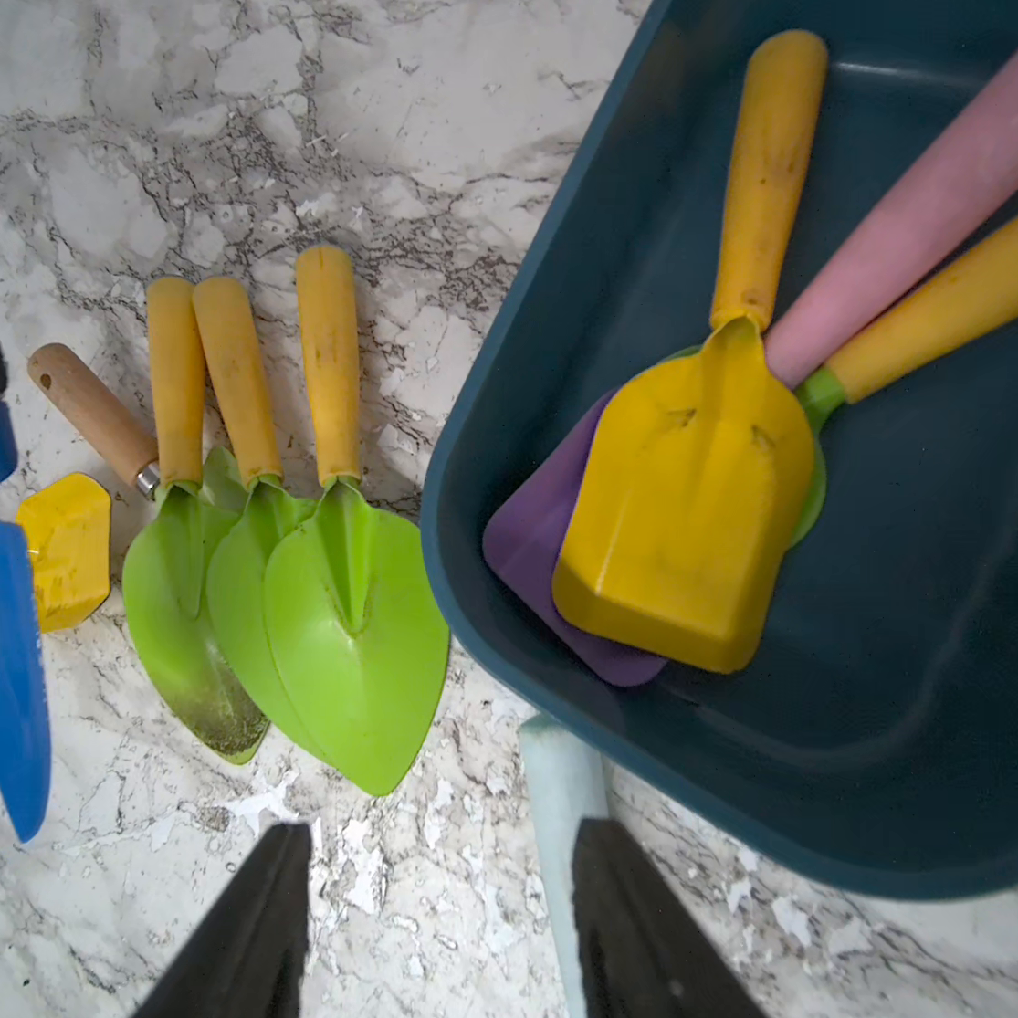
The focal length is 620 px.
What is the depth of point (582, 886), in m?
0.101
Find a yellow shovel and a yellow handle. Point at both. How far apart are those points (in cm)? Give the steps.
Yellow shovel: pixel (698, 463), depth ≈ 18.2 cm
Yellow handle: pixel (783, 75), depth ≈ 19.9 cm
Offset across the image ≈ 12.4 cm
Depth offset = 19.9 − 18.2 = 1.7 cm
Total distance = √(offset across the image² + depth offset²) = √(12.4² + 1.7²) = 12.5 cm
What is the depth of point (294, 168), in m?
0.306
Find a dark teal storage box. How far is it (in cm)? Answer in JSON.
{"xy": [1015, 573], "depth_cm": 17.5}
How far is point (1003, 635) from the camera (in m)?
0.168
